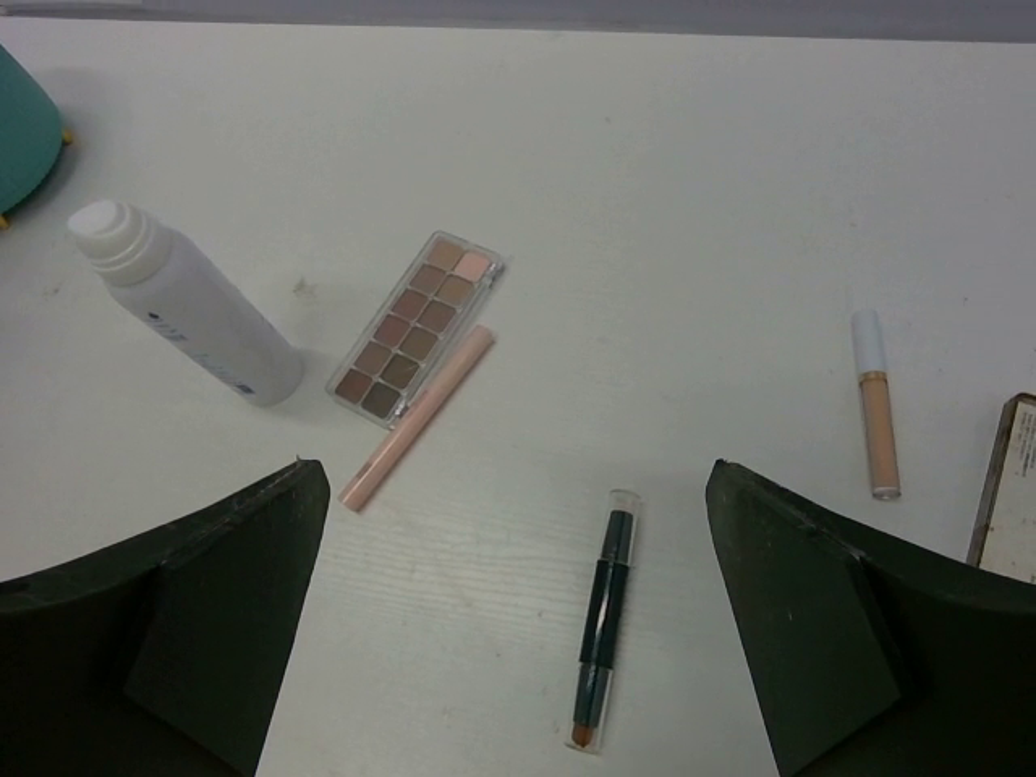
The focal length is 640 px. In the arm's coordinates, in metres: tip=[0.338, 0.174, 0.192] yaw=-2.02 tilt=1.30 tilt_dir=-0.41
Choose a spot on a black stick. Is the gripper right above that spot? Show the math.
Black stick: pixel (604, 624)
Going straight down, the gripper lands at: (568, 589)
Offset right in the picture ≈ 0.018 m
Offset up in the picture ≈ -0.018 m
Picture right, in the arm's axes = (cos(yaw), sin(yaw)) = (cos(-2.02), sin(-2.02)) = (-0.434, -0.901)
Picture up, in the arm's axes = (-sin(yaw), cos(yaw)) = (0.901, -0.434)
Move = offset right · picture right + offset up · picture up = 0.018 · (-0.434, -0.901) + (-0.018) · (0.901, -0.434) = (-0.024, -0.008) m
New position = tip + move = (0.338, 0.174) + (-0.024, -0.008) = (0.314, 0.166) m
Distance to move = √((-0.024)² + (-0.008)²) = 0.025 m
Lined up (within 0.02 m)? 0.025 ≥ 0.02, so no
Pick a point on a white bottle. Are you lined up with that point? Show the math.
White bottle: pixel (188, 309)
Going straight down, the gripper lands at: (568, 589)
Offset right in the picture ≈ -0.168 m
Offset up in the picture ≈ 0.116 m
Picture right, in the arm's axes = (cos(yaw), sin(yaw)) = (cos(-2.02), sin(-2.02)) = (-0.434, -0.901)
Picture up, in the arm's axes = (-sin(yaw), cos(yaw)) = (0.901, -0.434)
Move = offset right · picture right + offset up · picture up = -0.168 · (-0.434, -0.901) + 0.116 · (0.901, -0.434) = (0.177, 0.101) m
New position = tip + move = (0.338, 0.174) + (0.177, 0.101) = (0.515, 0.275) m
Distance to move = √(0.177² + 0.101²) = 0.204 m
Lined up (within 0.02 m)? 0.204 ≥ 0.02, so no
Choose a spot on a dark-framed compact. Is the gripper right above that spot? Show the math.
Dark-framed compact: pixel (1010, 509)
Going straight down, the gripper lands at: (568, 589)
Offset right in the picture ≈ 0.212 m
Offset up in the picture ≈ 0.031 m
Picture right, in the arm's axes = (cos(yaw), sin(yaw)) = (cos(-2.02), sin(-2.02)) = (-0.434, -0.901)
Picture up, in the arm's axes = (-sin(yaw), cos(yaw)) = (0.901, -0.434)
Move = offset right · picture right + offset up · picture up = 0.212 · (-0.434, -0.901) + 0.031 · (0.901, -0.434) = (-0.064, -0.204) m
New position = tip + move = (0.338, 0.174) + (-0.064, -0.204) = (0.274, -0.030) m
Distance to move = √((-0.064)² + (-0.204)²) = 0.214 m
Lined up (within 0.02 m)? 0.214 ≥ 0.02, so no
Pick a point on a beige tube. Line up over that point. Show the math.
Beige tube: pixel (876, 405)
Going straight down, the gripper lands at: (568, 589)
Offset right in the picture ≈ 0.164 m
Offset up in the picture ≈ 0.087 m
Picture right, in the arm's axes = (cos(yaw), sin(yaw)) = (cos(-2.02), sin(-2.02)) = (-0.434, -0.901)
Picture up, in the arm's axes = (-sin(yaw), cos(yaw)) = (0.901, -0.434)
Move = offset right · picture right + offset up · picture up = 0.164 · (-0.434, -0.901) + 0.087 · (0.901, -0.434) = (0.007, -0.186) m
New position = tip + move = (0.338, 0.174) + (0.007, -0.186) = (0.345, -0.012) m
Distance to move = √(0.007² + (-0.186)²) = 0.186 m
Lined up already (within 0.02 m)? 0.186 ≥ 0.02, so no
